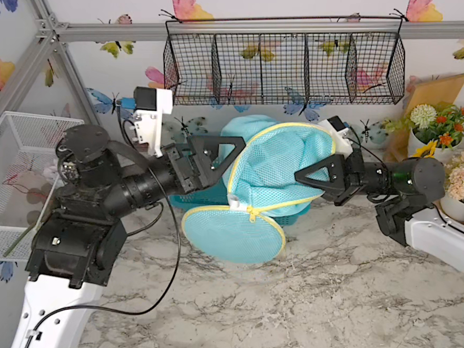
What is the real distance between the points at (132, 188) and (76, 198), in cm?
6.8
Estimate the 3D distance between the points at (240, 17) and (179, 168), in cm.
53.8
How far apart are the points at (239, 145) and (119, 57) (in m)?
0.682
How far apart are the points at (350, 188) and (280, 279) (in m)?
0.416
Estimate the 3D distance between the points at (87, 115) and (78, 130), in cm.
78.1
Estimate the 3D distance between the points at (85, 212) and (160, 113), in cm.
15.4
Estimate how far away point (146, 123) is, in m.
0.513
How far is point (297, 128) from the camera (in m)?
0.594
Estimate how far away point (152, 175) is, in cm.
49.8
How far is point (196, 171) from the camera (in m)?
0.483
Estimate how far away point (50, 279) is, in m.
0.413
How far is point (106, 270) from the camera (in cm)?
45.3
